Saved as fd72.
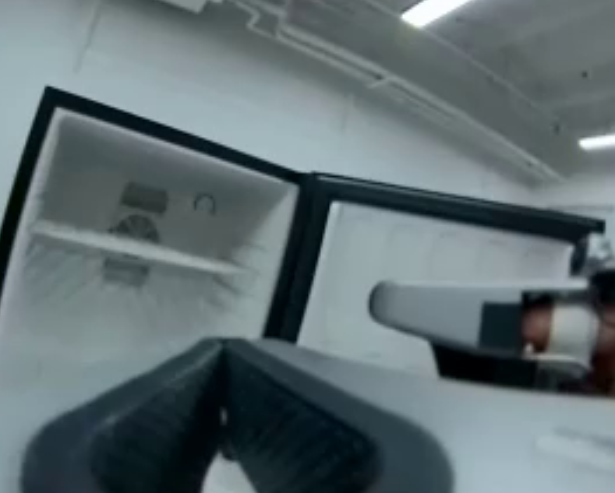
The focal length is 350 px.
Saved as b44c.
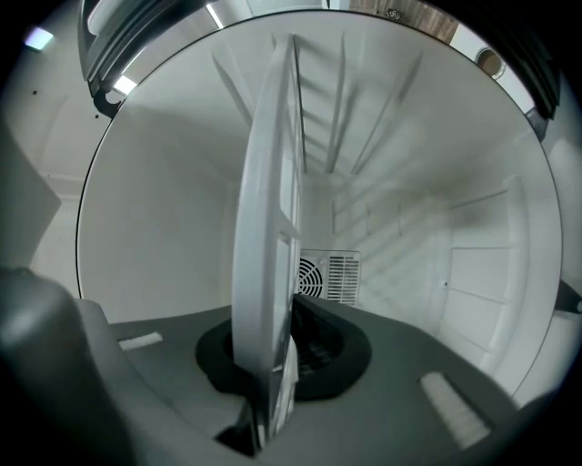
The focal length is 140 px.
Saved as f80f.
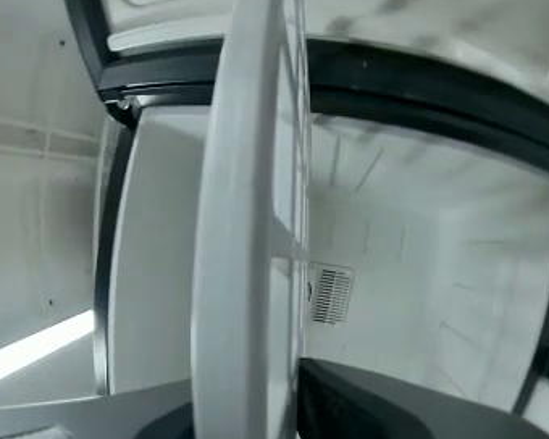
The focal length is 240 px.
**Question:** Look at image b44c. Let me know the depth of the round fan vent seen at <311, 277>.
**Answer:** The round fan vent seen at <311, 277> sits about 0.7 feet away.

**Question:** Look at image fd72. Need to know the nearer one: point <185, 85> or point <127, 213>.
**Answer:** Point <127, 213> is the nearer one.

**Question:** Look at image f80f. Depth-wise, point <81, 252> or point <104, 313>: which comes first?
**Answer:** Point <104, 313>, by the look of it.

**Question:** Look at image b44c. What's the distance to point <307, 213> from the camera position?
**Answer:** Maybe 0.7 feet.

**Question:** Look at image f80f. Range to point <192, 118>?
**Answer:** 0.7 feet from the camera.

